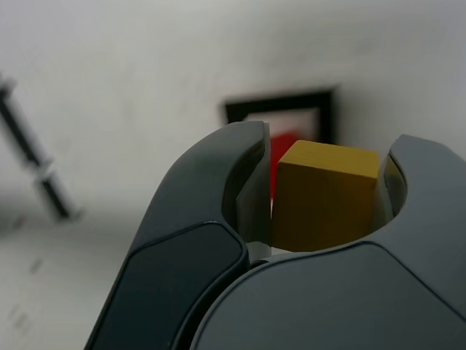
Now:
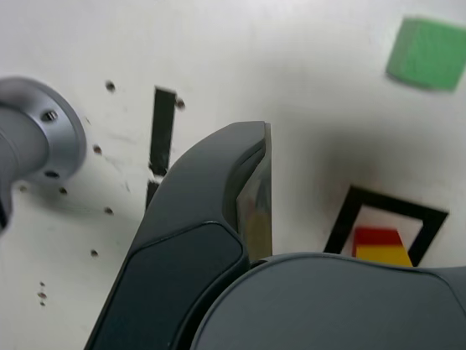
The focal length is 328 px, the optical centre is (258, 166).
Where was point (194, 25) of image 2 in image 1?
out of view
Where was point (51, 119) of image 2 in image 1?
out of view
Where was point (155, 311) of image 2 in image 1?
on the gripper
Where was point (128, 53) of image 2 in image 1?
out of view
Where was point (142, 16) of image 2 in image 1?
out of view
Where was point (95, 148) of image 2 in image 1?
out of view
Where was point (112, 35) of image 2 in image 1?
out of view
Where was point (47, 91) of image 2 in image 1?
out of view
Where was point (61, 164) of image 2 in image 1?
out of view
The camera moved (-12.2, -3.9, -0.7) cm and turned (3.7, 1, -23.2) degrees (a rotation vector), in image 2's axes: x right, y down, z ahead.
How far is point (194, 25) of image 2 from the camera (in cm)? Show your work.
In image 1: out of view, so can't triangulate
Depth by eye ≈ 25.9 cm
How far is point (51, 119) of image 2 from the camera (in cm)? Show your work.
In image 1: out of view, so can't triangulate
Depth by eye ≈ 29.2 cm
